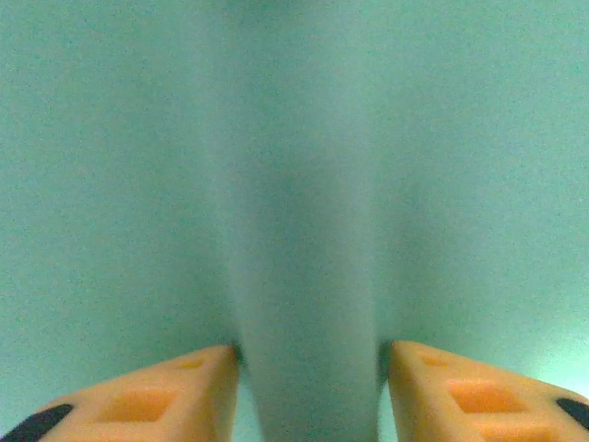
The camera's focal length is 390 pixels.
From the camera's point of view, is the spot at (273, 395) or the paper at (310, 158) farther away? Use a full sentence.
Given the paper at (310, 158) and the spot at (273, 395), the farther one from the lens is the spot at (273, 395).

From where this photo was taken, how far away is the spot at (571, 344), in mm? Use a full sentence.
The spot at (571, 344) appears at a camera distance of 94 mm.

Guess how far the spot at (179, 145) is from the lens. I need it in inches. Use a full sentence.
The spot at (179, 145) has a depth from the camera of 3.0 in.

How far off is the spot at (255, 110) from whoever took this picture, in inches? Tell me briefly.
The depth of the spot at (255, 110) is 2.9 in.

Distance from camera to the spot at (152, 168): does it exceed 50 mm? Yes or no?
yes

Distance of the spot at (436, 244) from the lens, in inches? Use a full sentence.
The camera is separated from the spot at (436, 244) by 3.3 in.

